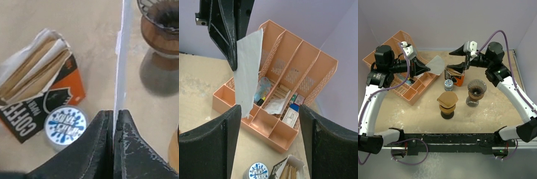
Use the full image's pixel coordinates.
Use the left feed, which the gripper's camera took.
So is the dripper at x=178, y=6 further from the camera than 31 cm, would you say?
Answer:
yes
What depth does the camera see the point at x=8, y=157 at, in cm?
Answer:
about 54.0 cm
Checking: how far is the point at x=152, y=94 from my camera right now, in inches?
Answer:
about 22.4 in
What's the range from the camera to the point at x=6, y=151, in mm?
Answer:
about 545 mm
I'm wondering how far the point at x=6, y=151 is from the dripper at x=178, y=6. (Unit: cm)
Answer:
about 35.4 cm
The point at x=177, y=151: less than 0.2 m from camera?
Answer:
no
